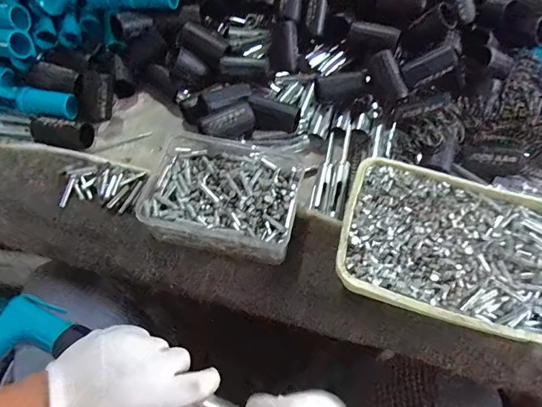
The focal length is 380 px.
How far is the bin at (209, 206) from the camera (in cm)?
38.8
